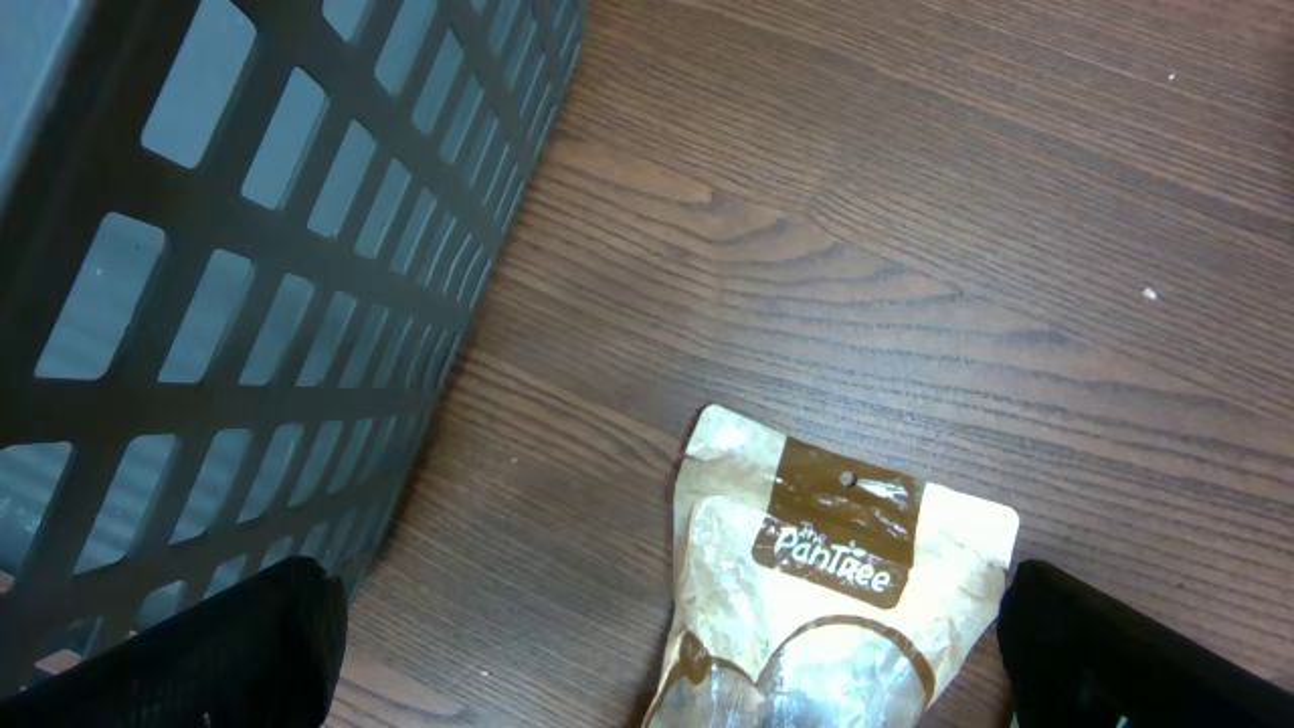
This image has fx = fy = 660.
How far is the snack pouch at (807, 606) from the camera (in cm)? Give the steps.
Actual span ≈ 14.1 cm
Endpoints: (673, 564), (964, 656)
Apparent span = √((964 - 673)² + (656 - 564)²) = 305 px
Distance = focal length × actual span / apparent span = 660 × 14.1 / 305 = 30.5 cm
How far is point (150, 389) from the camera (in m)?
0.116
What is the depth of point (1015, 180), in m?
0.330
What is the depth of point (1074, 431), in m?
0.319
